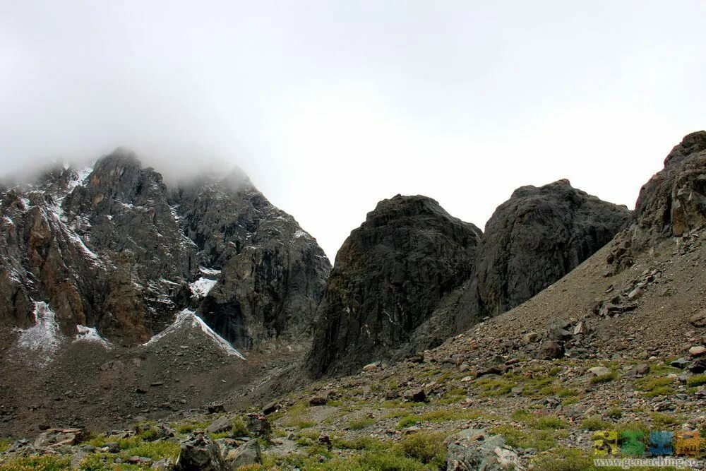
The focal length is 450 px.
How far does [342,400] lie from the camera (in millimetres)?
35031

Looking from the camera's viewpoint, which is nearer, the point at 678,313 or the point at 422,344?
the point at 678,313

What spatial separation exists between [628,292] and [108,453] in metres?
34.0

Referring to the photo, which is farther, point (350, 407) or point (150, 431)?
point (350, 407)

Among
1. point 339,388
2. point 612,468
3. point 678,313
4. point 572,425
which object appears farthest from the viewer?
point 339,388

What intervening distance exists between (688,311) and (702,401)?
13.8 m

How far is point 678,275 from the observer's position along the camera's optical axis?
3169 cm

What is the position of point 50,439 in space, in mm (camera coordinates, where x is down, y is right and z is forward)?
(10478, -15536, 23328)

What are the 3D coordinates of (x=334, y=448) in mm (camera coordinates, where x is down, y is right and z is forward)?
(8925, -783, 19016)

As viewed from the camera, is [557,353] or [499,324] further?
[499,324]

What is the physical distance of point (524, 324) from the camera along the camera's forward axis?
40.2m

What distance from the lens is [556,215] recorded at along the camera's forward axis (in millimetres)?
68250

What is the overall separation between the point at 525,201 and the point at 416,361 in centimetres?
4035

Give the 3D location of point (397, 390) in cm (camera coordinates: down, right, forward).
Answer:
(1123, 324, 3284)

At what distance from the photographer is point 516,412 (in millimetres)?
19812

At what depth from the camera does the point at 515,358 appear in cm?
3042

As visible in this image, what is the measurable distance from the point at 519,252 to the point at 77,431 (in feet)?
188

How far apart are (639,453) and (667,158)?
52568 millimetres

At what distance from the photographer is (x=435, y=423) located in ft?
68.9

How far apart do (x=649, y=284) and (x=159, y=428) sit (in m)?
33.5

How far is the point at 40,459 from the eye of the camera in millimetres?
14445

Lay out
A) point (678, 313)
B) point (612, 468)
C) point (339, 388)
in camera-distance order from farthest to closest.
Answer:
point (339, 388)
point (678, 313)
point (612, 468)

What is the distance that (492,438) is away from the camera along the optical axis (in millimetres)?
14906
